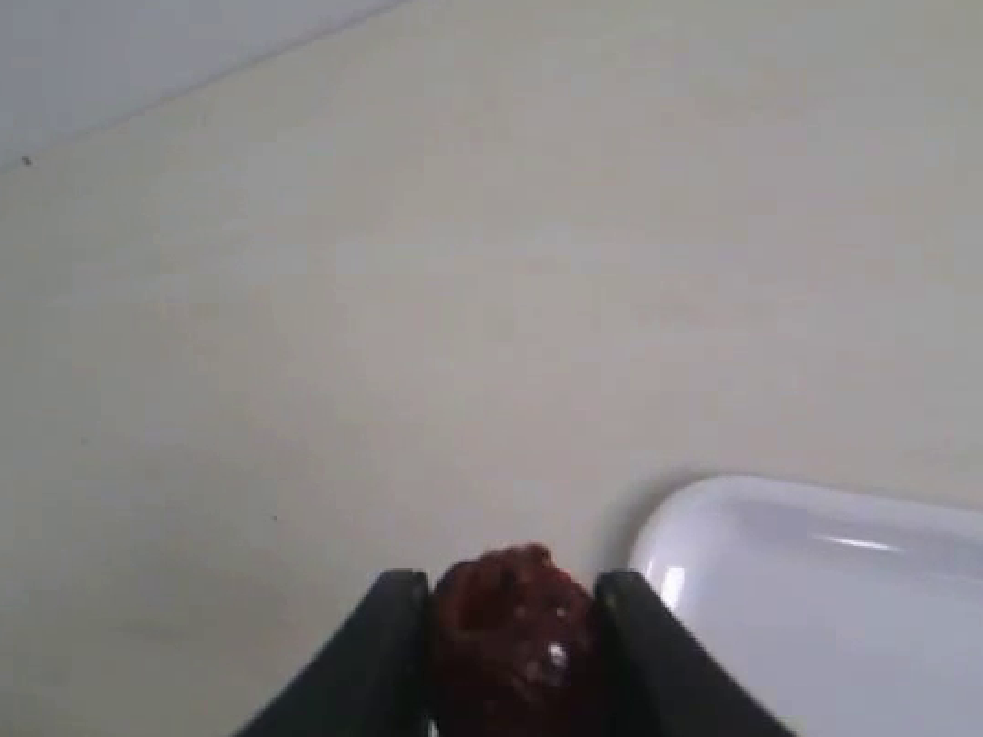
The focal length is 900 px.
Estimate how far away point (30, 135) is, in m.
0.582
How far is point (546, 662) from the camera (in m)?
0.101
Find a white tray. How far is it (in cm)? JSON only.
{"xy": [919, 640], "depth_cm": 21.9}
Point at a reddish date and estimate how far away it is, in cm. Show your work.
Position in the image: (519, 682)
Endpoints: (432, 682), (603, 672)
Size in pixels = √((603 − 432)² + (682 − 672)²) = 171 px
True size ≈ 2.0 cm
Depth = focal length × true size ÷ size in pixels = 900 × 2.0 ÷ 171 = 10.5 cm
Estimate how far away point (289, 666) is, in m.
0.353
